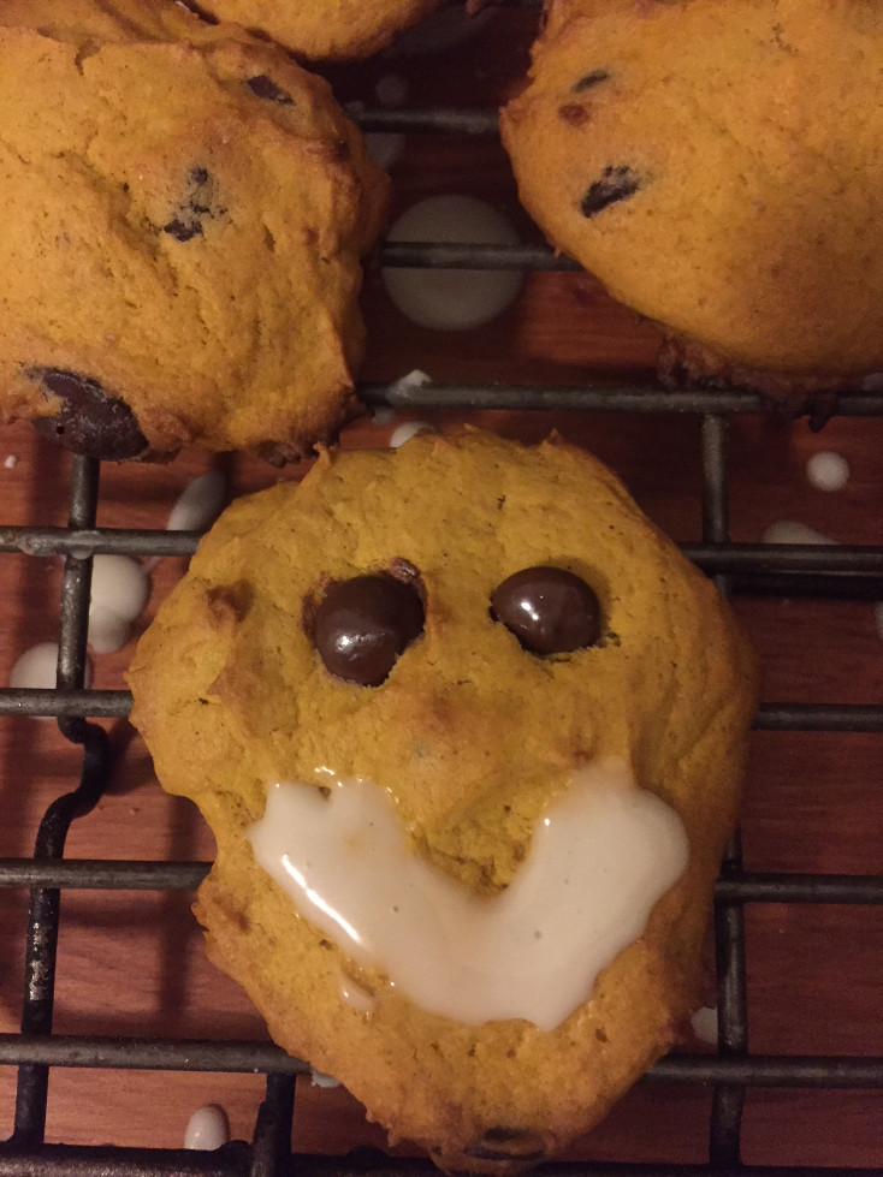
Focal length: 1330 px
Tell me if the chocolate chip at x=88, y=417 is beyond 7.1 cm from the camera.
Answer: Yes
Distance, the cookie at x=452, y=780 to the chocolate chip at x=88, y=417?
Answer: 5.0 cm
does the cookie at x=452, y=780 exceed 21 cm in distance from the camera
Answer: No
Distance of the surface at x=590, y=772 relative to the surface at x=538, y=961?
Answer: 1.7 cm
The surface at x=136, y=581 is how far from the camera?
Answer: 15.3 cm
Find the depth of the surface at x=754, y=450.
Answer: 15.4 cm
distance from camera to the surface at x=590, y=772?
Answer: 11.7 cm
